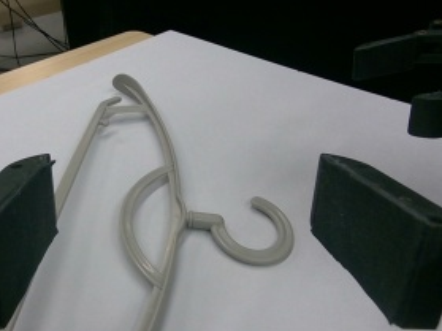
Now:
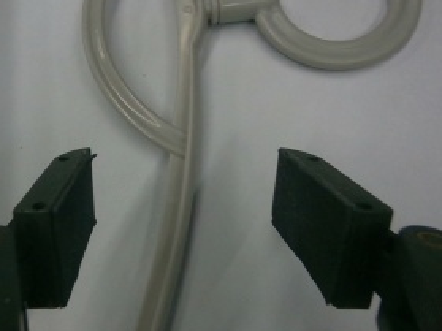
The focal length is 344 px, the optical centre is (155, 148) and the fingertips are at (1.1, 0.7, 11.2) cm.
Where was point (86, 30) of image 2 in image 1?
[122, 212]
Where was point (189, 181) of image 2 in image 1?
[162, 304]
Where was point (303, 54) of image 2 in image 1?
[235, 253]
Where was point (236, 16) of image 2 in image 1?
[201, 225]
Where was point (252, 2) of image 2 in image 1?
[210, 220]
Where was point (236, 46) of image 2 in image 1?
[200, 242]
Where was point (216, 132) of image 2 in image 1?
[181, 284]
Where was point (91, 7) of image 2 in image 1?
[128, 200]
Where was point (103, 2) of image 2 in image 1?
[135, 200]
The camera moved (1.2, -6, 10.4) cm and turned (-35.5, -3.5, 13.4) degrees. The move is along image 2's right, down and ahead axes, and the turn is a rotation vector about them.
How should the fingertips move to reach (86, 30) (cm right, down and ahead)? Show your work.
Match in image 1: (122, 212)
Lens distortion: small
Corrected for the turn = (122, 212) rotated by (35.5, 3.5, -13.4) degrees = (132, -6)
Parallax in x = 132 - 86 = 46 px
Pixels from centre = 132 - 155 = -23 px
Depth = (focal length * move right - pixels from centre * move ahead) / parallax = (344 * 1.2 - (-23) * 10.4) / 46 = (412.8 - (-239.2)) / 46 = 652 / 46 = 14.2 cm
Right of the camera = (x - centre x) * depth / focal length = (86 - 155) * 14.2 / 344 = -2.8 cm
Down from the camera = (y - centre y) * depth / focal length = (30 - 148) * 14.2 / 344 = -4.9 cm
Offset = (right, down, depth) - fingertips = (-2.8, -4.9, 14.2) - (1.1, 0.7, 11.2) = (-3.9, -5.6, 3.0) cm
Between the fingers? no
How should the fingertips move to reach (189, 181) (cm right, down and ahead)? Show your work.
Match in image 1: (162, 304)
Lens distortion: small
Corrected for the turn = (162, 304) rotated by (35.5, 3.5, -13.4) degrees = (191, 75)
Parallax in y = 75 - 181 = -106 px
Pixels from centre = 75 - 148 = -73 px
Depth = (focal length * move down - pixels from centre * move ahead) / parallax = (344 * (-6) - (-73) * 10.4) / (-106) = (-2064 - (-759.2)) / (-106) = -1304.8 / (-106) = 12.3 cm
Right of the camera = (x - centre x) * depth / focal length = (189 - 155) * 12.3 / 344 = 1.2 cm
Down from the camera = (y - centre y) * depth / focal length = (181 - 148) * 12.3 / 344 = 1.2 cm
Offset = (right, down, depth) - fingertips = (1.2, 1.2, 12.3) - (1.1, 0.7, 11.2) = (0.1, 0.5, 1.1) cm
Between the fingers? maybe
